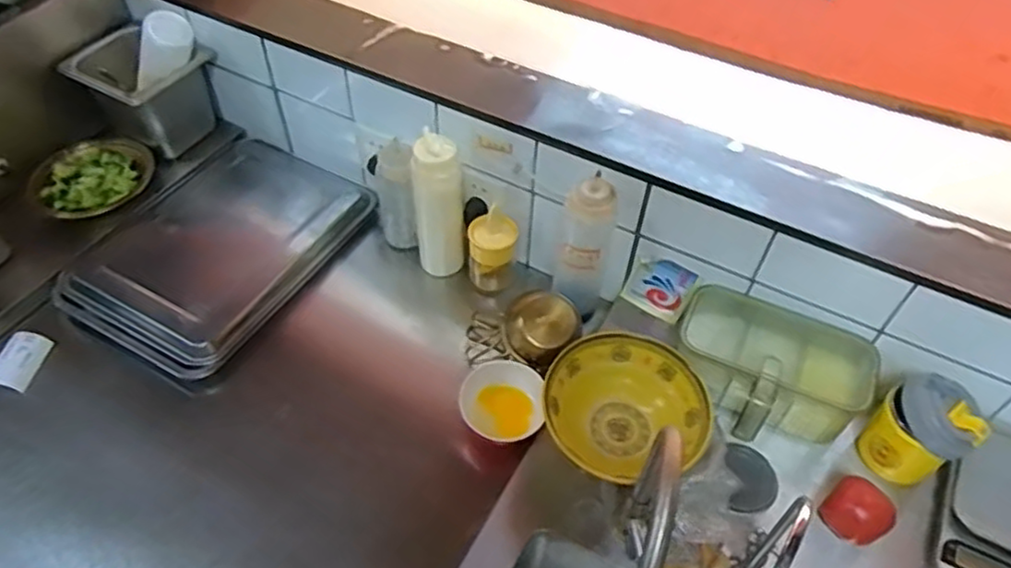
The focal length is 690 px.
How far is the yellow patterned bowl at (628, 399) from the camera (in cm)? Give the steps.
Edge pixels: (543, 411), (713, 411)
True size ≈ 19.8 cm
Size in the image = 713 − 543 = 170 px
Distance = focal length × true size / size in the image = 690 × 19.8 / 170 = 80.4 cm
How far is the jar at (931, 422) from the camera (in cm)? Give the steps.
Edge pixels: (861, 461), (969, 394)
True size ≈ 14.0 cm
Size in the image = √((969 − 861)² + (461 − 394)²) = 127 px
Distance = focal length × true size / size in the image = 690 × 14.0 / 127 = 76.1 cm
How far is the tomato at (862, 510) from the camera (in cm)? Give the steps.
Edge pixels: (833, 487), (886, 534)
True size ≈ 7.5 cm
Size in the image = √((886 − 833)² + (534 − 487)²) = 71 px
Distance = focal length × true size / size in the image = 690 × 7.5 / 71 = 72.9 cm
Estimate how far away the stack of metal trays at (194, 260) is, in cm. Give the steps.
Edge pixels: (120, 346), (308, 162)
True size ≈ 38.9 cm
Size in the image = √((308 − 120)² + (346 − 162)²) = 263 px
Distance = focal length × true size / size in the image = 690 × 38.9 / 263 = 102.1 cm
